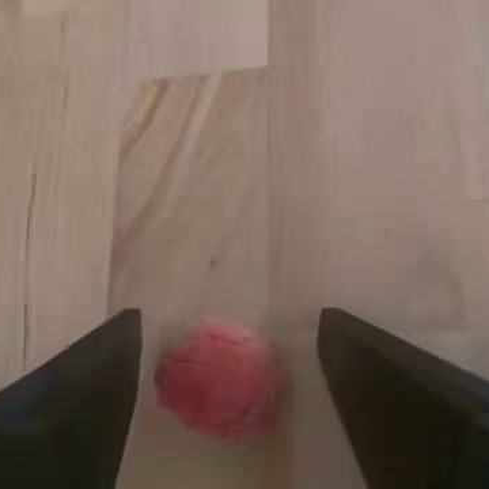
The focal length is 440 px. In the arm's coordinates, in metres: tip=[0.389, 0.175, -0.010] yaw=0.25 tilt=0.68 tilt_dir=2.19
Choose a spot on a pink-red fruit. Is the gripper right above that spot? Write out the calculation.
Pink-red fruit: at (220, 378)
Where the gripper would land: (238, 321)
Error right in the image ~ -0.001 m
Error up in the image ~ -0.013 m
Image right, in the arm's axes = (cos(yaw), sin(yaw)) = (cos(0.25), sin(0.25)) = (0.969, 0.247)
Image up, in the arm's axes = (-sin(yaw), cos(yaw)) = (-0.247, 0.969)
Move = error right * image right + error up * image up = -0.001 * (0.969, 0.247) + (-0.013) * (-0.247, 0.969) = (0.002, -0.013) m
New position = tip + move = (0.389, 0.175) + (0.002, -0.013) = (0.391, 0.162) m
Distance to move = sqrt(0.002**2 + (-0.013)**2) = 0.013 m
Lined up (within 0.02 m)? 0.013 < 0.02, so yes
